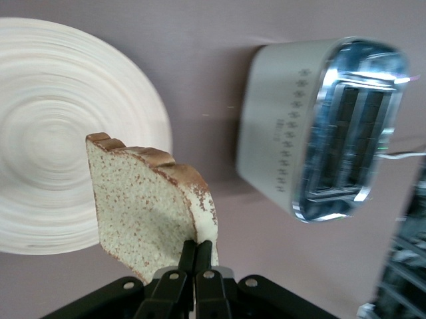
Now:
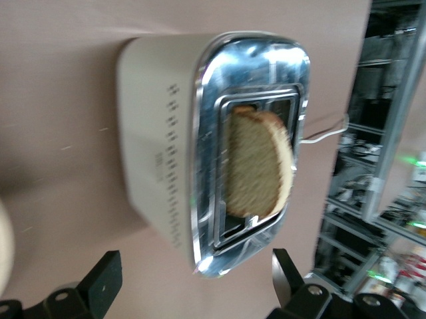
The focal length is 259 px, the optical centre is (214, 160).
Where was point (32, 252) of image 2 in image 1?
hidden
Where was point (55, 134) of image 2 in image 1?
[202, 104]
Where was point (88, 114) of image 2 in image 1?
[224, 94]
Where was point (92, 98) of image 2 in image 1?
[229, 83]
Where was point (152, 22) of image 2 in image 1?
[279, 35]
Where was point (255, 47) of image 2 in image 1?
[368, 48]
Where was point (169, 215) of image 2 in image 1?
[279, 164]
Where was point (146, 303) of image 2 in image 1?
[223, 263]
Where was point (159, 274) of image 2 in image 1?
[238, 240]
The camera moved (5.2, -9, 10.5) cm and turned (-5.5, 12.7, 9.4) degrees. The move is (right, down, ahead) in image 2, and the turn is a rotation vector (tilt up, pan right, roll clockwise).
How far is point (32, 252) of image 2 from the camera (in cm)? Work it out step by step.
In image 1: hidden, so can't triangulate
Depth by eye ≈ 31.8 cm
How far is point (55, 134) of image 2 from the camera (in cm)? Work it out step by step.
In image 1: (202, 104)
Lens distortion: small
Without the rotation = (202, 104) rotated by (5.5, -12.7, -9.4) degrees = (130, 82)
Parallax in x = 130 - 55 = 75 px
Pixels from centre = 130 - 214 = -84 px
Depth = (focal length * move right - pixels from centre * move ahead) / parallax = (259 * 5.2 - (-84) * 10.5) / 75 = (1346.8 - (-882)) / 75 = 2228.8 / 75 = 29.7 cm
